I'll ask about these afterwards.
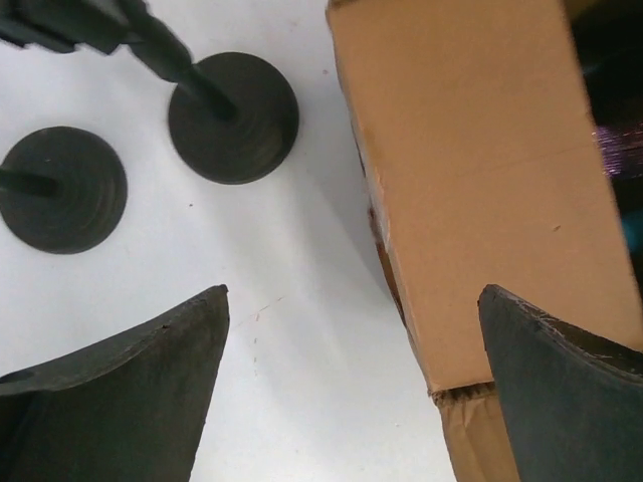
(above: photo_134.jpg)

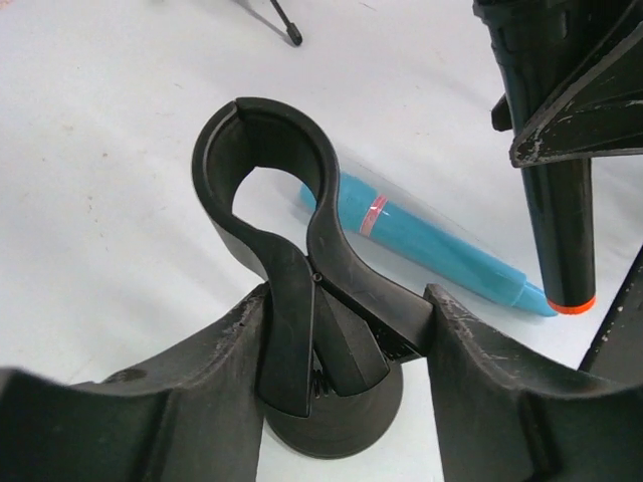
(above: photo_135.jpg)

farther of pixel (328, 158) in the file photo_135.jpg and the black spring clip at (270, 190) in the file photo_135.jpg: The black spring clip at (270, 190) in the file photo_135.jpg.
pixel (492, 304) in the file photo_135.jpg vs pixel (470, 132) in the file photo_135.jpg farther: Pixel (470, 132) in the file photo_135.jpg.
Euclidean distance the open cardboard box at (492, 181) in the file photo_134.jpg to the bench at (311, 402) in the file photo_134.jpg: 24.0 centimeters.
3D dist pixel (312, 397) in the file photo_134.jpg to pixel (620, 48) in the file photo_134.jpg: 37.1 centimeters.
